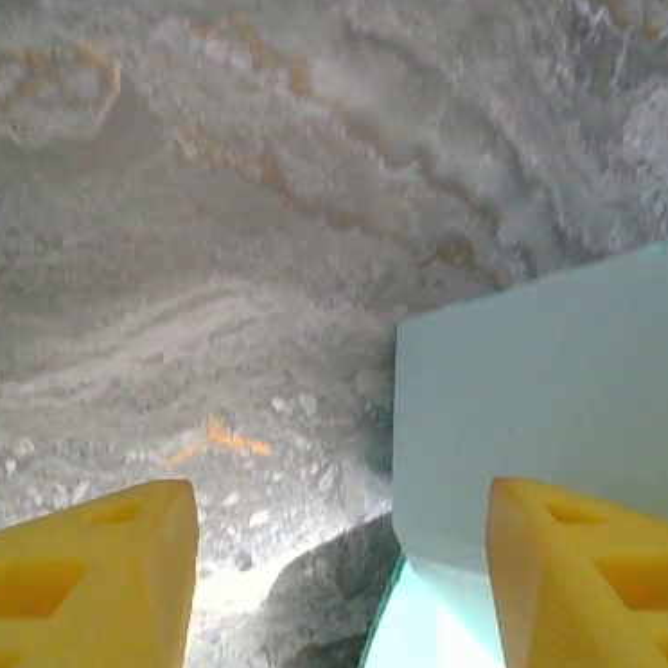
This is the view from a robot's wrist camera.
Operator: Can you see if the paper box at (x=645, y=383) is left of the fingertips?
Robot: nope
